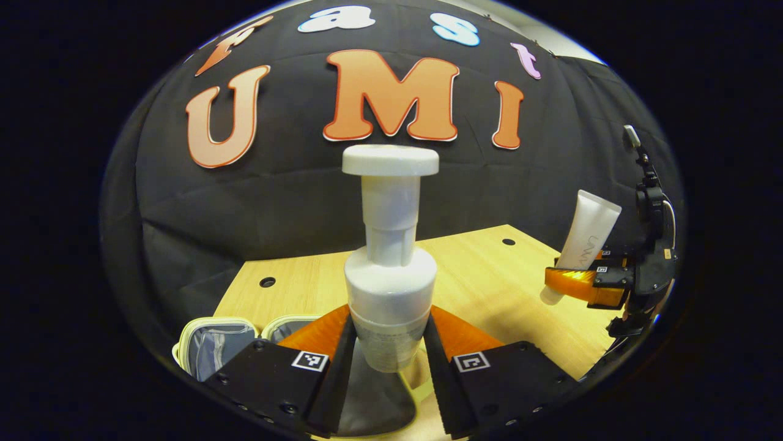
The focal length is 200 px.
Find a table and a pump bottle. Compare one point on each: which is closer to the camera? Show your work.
Table: at (489, 288), depth ≈ 46.5 cm
Pump bottle: at (389, 276), depth ≈ 8.8 cm
Depths: 8.8 < 46.5
Closer: pump bottle
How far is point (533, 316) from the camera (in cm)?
33.2
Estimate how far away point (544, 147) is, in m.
0.616
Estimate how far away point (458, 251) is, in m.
0.649
